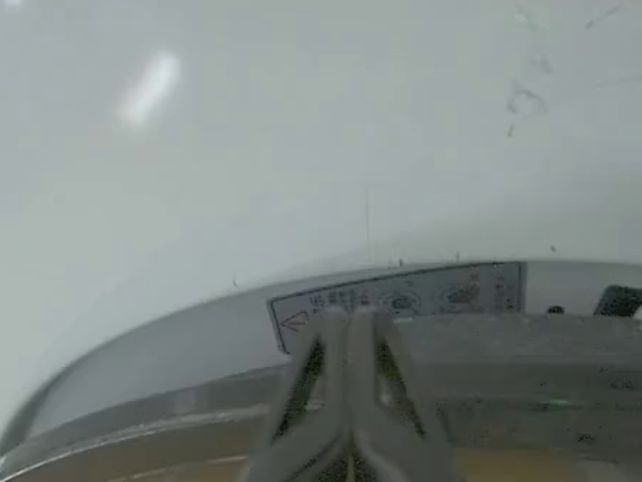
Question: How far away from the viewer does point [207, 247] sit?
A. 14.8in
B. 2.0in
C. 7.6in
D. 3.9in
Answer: C

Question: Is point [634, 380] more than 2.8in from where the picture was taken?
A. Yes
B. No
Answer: A

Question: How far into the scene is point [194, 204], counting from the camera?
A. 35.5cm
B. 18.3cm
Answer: B

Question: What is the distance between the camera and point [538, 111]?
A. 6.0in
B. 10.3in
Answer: A

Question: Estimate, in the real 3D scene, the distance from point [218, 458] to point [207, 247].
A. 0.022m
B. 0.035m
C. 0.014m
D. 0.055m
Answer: D

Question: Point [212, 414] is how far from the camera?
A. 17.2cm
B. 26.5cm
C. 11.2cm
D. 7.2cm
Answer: A

